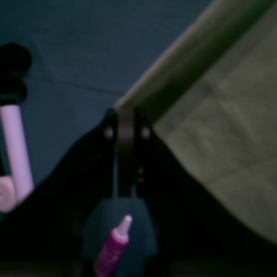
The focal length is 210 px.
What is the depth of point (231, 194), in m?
0.13
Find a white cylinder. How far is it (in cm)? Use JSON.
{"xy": [14, 150], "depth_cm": 18.2}
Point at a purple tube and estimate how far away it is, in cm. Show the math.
Position in the image: (114, 245)
Opposite edges: (105, 241), (124, 251)
Size in pixels = √((124 - 105)² + (251 - 241)²) = 21 px
Actual size ≈ 1.6 cm
Depth = focal length · actual size / size in pixels = 210 · 1.6 / 21 = 16.0 cm
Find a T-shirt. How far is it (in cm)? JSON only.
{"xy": [259, 115], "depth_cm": 12.0}
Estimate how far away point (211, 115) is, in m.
0.13
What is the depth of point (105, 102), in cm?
15.9
